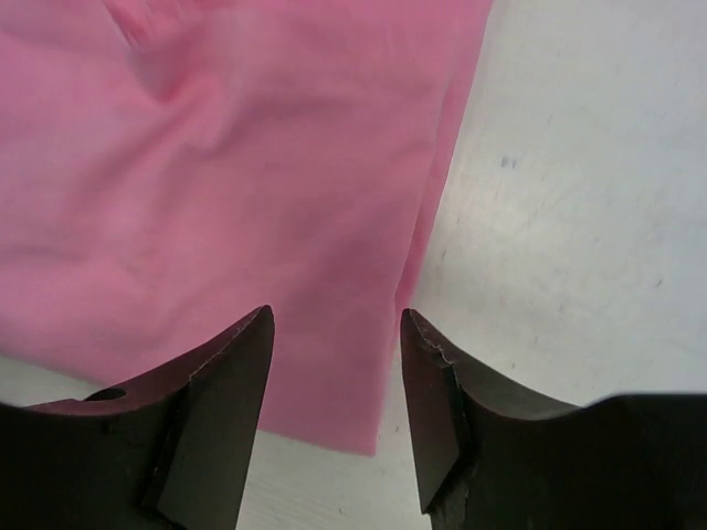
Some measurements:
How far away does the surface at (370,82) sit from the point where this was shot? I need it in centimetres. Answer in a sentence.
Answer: The distance from the camera to the surface at (370,82) is 19.7cm.
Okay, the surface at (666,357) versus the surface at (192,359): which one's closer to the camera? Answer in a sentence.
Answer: Of the surface at (666,357) and the surface at (192,359), the shallower in depth is the surface at (192,359).
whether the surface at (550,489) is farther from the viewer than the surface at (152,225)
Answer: No
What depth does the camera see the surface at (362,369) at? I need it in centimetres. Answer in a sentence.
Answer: The surface at (362,369) lies at roughly 22.5cm from the camera.
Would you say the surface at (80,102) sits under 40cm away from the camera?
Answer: Yes
